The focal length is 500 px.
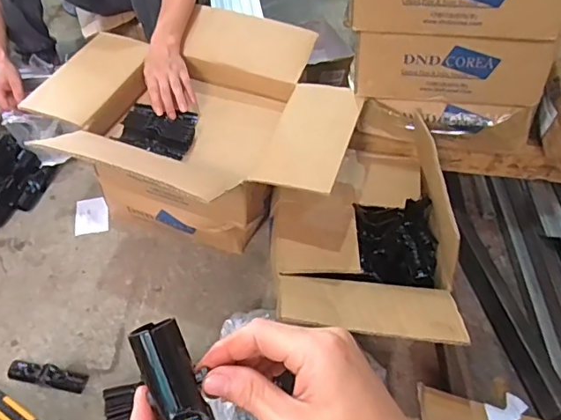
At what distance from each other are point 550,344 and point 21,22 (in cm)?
127.5

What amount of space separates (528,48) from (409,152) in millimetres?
299

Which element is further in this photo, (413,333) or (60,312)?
(60,312)

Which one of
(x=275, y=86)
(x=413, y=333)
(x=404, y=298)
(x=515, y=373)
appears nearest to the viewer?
(x=413, y=333)

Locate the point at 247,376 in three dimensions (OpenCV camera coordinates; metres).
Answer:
(-0.020, 0.099, 0.310)

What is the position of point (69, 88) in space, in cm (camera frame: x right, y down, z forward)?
(-39.2, -22.6, 91.4)

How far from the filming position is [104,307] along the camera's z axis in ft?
3.054

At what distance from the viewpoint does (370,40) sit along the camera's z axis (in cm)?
81.8

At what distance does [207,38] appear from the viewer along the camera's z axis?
100.6 cm

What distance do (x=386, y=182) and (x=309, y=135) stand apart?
207mm

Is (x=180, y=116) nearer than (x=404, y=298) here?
No

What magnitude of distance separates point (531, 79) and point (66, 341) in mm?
898

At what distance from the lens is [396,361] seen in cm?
87.5

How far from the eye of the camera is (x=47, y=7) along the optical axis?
5.160ft

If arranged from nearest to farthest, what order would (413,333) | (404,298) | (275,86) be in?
1. (413,333)
2. (404,298)
3. (275,86)

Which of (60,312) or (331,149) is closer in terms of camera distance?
(331,149)

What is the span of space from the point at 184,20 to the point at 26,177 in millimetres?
490

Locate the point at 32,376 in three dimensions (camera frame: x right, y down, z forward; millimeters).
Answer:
(-402, 269, 829)

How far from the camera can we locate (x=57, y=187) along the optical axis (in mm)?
1110

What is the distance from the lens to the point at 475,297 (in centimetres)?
94.9

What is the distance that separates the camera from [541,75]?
81.0cm

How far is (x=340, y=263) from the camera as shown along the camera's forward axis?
2.716 ft

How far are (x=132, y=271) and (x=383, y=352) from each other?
485mm
